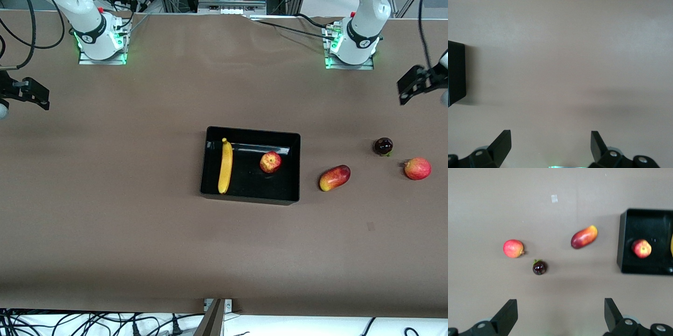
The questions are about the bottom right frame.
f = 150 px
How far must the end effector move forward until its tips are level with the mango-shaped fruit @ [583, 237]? About 0.418 m.
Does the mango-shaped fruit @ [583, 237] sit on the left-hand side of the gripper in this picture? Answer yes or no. No.
